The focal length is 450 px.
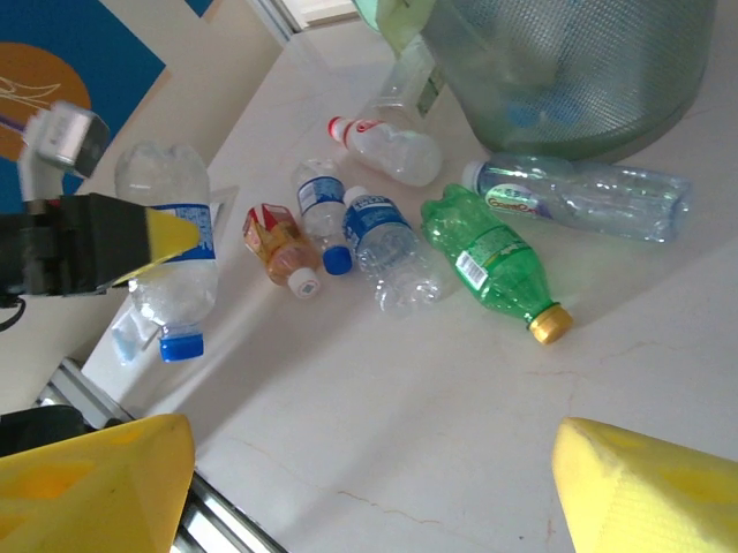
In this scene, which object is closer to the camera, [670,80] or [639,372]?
[639,372]

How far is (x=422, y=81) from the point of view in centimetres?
52.8

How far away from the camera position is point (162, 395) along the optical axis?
565 mm

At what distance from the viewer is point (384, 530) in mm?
356

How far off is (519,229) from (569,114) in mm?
107

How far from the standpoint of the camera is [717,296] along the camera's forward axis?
31.6 cm

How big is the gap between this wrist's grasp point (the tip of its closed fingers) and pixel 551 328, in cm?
27.9

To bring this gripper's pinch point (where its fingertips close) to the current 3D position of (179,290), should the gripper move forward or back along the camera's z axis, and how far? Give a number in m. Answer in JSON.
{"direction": "forward", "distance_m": 0.233}

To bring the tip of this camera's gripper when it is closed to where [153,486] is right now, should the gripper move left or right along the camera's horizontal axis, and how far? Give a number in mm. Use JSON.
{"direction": "left", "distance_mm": 39}

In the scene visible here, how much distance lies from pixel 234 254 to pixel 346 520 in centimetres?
37.9

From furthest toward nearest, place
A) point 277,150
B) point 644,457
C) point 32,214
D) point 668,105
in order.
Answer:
point 277,150, point 668,105, point 32,214, point 644,457

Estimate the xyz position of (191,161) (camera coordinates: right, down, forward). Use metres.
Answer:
(-0.132, -0.087, 0.340)

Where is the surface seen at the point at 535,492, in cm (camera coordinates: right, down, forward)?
(11.9, 15.2, 31.6)

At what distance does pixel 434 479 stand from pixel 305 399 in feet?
0.51

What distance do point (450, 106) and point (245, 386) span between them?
403 mm

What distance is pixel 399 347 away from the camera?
0.43 meters

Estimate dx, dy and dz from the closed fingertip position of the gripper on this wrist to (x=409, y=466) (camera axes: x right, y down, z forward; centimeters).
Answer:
(3.4, 12.1, 27.5)

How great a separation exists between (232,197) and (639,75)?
548mm

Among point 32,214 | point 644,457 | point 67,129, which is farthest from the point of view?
point 67,129

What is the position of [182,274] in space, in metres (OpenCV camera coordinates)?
(-0.133, -0.001, 0.326)

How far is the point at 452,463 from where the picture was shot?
1.160 ft

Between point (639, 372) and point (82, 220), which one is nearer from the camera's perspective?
point (82, 220)

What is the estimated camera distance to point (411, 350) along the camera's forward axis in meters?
0.42

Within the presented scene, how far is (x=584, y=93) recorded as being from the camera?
13.27 inches

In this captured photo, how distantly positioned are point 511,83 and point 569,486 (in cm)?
32.5

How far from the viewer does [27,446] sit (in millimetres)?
410

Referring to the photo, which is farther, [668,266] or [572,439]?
[668,266]
